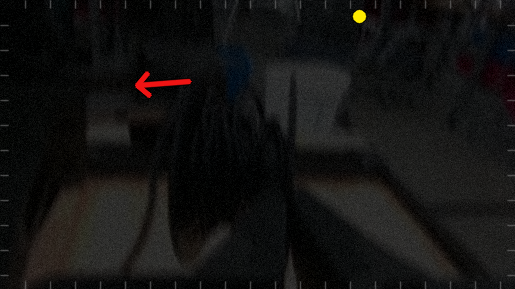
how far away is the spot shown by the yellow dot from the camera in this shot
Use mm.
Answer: 2653 millimeters
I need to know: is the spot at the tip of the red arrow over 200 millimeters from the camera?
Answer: nope
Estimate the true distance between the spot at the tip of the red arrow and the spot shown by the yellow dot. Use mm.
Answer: 2803 millimeters
